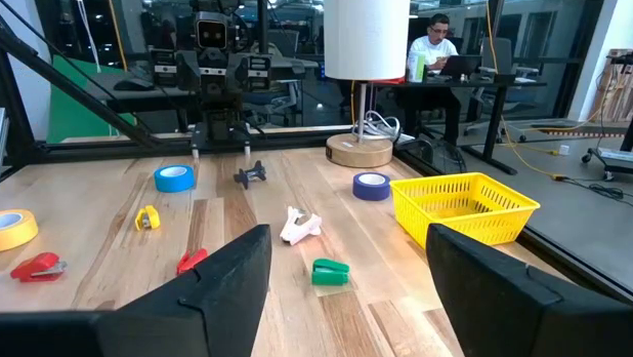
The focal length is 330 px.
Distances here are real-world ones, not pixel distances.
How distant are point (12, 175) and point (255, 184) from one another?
1.441ft

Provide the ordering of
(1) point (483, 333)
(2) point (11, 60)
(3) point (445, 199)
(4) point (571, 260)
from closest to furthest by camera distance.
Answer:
(1) point (483, 333), (4) point (571, 260), (3) point (445, 199), (2) point (11, 60)

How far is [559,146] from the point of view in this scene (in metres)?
3.822

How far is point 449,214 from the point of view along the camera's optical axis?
0.482 metres

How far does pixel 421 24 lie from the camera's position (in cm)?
327.9

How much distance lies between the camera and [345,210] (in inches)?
19.58

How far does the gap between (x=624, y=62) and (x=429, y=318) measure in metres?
4.196

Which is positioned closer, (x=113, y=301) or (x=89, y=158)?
(x=113, y=301)

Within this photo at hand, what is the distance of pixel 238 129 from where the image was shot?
2.350 ft

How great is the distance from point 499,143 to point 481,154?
740 mm

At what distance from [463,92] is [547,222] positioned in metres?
1.636

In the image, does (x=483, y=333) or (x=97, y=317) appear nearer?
(x=97, y=317)

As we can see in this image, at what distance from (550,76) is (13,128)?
18.128 ft

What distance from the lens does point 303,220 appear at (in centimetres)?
46.9

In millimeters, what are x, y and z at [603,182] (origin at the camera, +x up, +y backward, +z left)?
(-33, -2992, -2652)

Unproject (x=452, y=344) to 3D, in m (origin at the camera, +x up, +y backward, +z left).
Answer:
(-0.141, -0.280, -0.116)

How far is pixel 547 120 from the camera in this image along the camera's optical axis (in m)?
4.703

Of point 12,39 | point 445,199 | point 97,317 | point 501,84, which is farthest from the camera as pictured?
point 501,84

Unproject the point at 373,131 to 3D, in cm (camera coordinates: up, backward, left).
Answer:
(10.2, -73.0, -12.5)

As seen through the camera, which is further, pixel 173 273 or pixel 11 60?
pixel 11 60

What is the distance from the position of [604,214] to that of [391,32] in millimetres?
2798

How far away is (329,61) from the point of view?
24.56 inches

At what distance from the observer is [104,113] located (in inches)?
25.46
